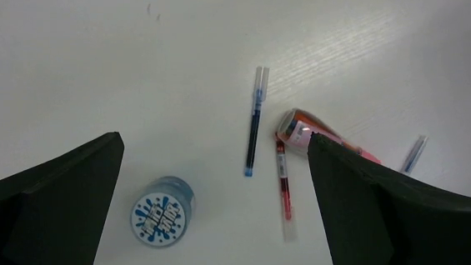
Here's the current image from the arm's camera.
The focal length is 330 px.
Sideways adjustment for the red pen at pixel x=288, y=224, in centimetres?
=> 8.7 cm right.
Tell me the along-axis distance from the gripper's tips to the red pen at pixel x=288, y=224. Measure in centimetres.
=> Roughly 6.5 cm.
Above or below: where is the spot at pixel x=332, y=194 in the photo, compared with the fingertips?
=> Below.
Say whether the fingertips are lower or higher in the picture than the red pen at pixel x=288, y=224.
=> Higher.
